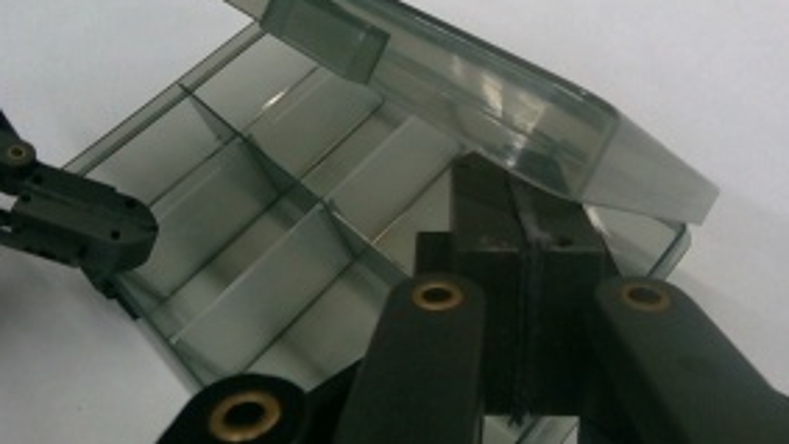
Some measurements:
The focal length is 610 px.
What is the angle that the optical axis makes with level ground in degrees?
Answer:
57°
